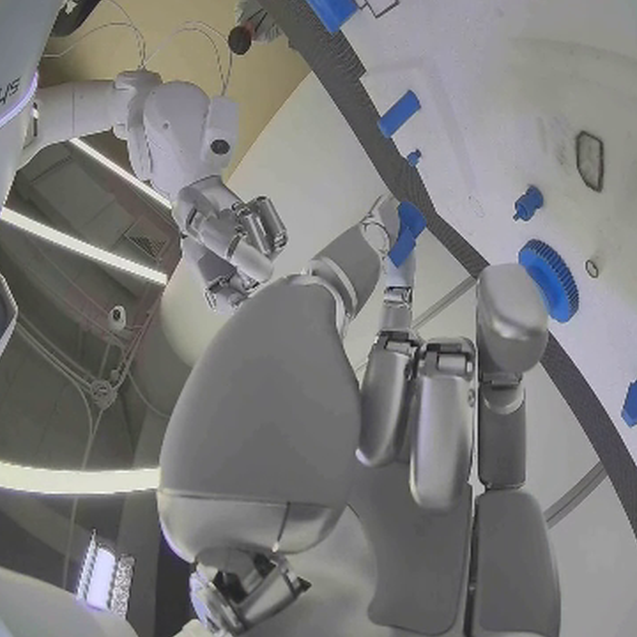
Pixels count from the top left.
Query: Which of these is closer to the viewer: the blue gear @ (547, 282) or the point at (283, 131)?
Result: The blue gear @ (547, 282).
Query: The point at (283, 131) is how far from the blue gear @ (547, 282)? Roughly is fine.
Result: About 134 cm.
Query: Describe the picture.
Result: A grey robotic hand holds a blue piece near a pale surface scattered with other blue parts, with another robot arm and bright ceiling lights also in view.
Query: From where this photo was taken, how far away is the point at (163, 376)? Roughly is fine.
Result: About 190 cm.
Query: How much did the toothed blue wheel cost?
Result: The photo can't show what the toothed blue wheel cost.
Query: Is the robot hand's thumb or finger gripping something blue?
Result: Yes, a blue piece is held at the robot hand's fingertips.
